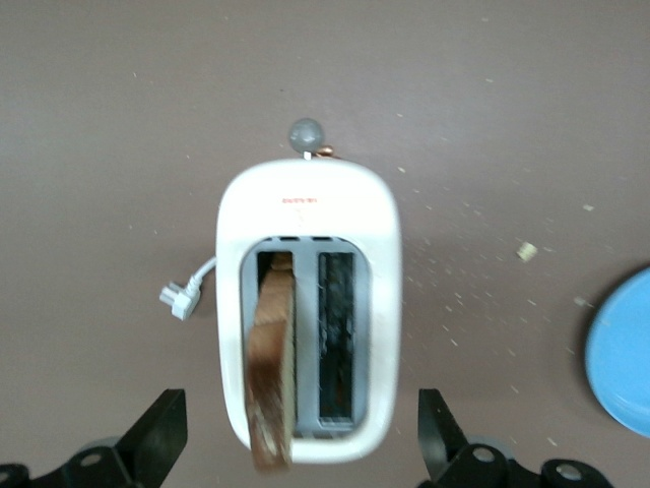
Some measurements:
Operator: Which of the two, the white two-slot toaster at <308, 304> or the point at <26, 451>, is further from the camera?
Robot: The point at <26, 451>.
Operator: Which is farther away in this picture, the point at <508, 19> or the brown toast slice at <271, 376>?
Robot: The point at <508, 19>.
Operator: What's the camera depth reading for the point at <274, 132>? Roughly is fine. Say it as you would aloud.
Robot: Forty-one centimetres.
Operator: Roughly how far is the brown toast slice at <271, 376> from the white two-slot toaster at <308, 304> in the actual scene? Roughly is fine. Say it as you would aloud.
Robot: Eight centimetres.
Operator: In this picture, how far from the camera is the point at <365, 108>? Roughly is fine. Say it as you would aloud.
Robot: Forty centimetres.
